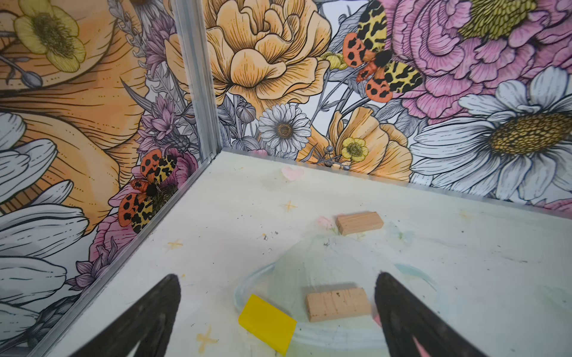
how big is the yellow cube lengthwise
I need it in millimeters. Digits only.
60
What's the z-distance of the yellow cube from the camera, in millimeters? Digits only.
225
